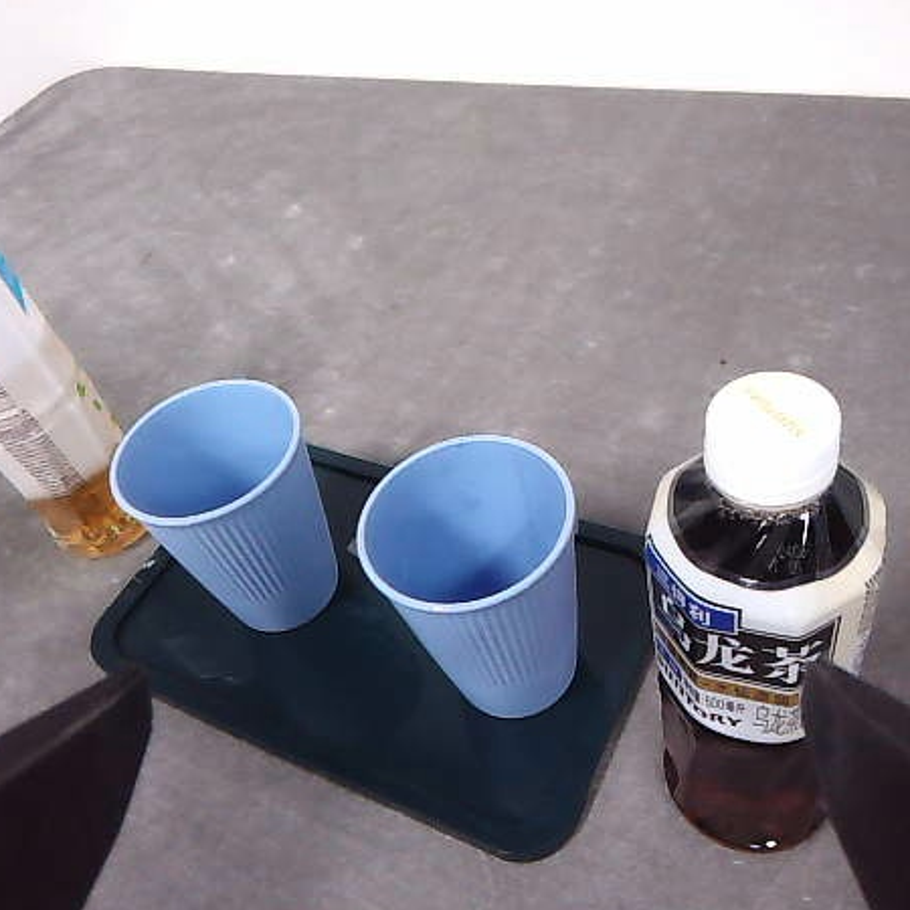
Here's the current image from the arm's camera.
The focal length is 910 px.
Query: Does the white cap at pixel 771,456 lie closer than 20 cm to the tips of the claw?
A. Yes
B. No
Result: A. Yes
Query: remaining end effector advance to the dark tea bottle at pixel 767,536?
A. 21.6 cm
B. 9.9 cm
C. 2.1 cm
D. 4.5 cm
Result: B. 9.9 cm
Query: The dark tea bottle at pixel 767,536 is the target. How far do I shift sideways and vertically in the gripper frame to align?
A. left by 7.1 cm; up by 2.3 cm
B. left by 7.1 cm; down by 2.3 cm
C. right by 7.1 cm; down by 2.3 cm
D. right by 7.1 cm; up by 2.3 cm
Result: C. right by 7.1 cm; down by 2.3 cm
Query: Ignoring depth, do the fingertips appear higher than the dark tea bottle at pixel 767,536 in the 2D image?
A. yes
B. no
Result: B. no
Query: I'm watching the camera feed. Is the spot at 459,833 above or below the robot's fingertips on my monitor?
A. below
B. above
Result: A. below
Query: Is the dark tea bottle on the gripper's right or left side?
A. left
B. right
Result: B. right
